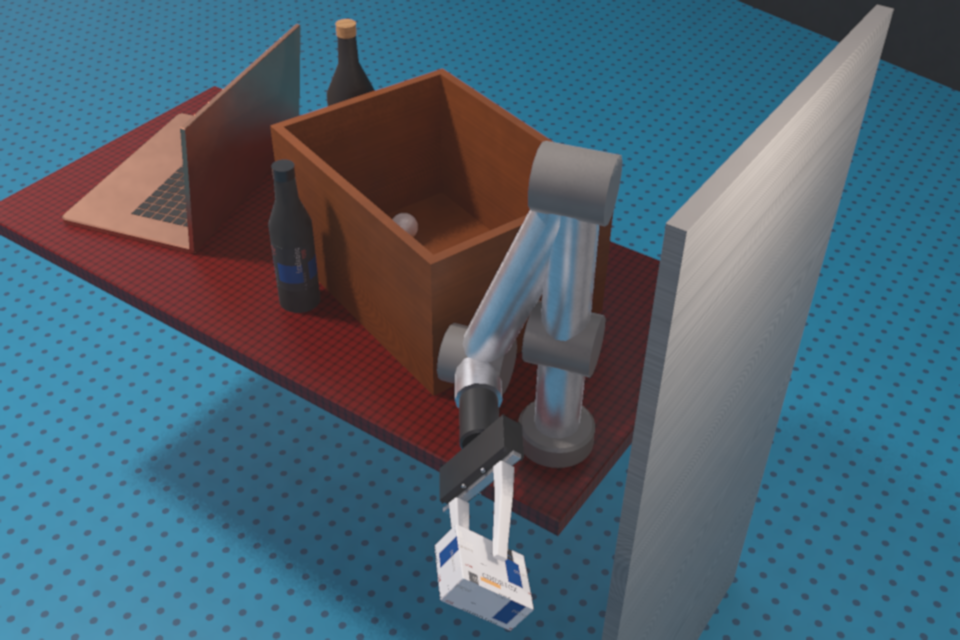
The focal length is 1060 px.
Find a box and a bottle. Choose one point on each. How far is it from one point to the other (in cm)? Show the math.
Box: at (482, 578), depth: about 104.1 cm
Bottle: at (292, 244), depth: about 145.3 cm
Gap in the image plane: about 44.3 cm
Depth gap = 145.3 - 104.1 = 41.2 cm
Straight-line distance = sqrt(gap in the image plane^2 + depth gap^2) = sqrt(44.3^2 + 41.2^2) = 60.5 cm
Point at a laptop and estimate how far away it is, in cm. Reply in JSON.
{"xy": [210, 160], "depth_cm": 158.5}
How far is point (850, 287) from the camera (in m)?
2.640
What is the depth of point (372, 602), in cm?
192.2
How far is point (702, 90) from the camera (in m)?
3.408
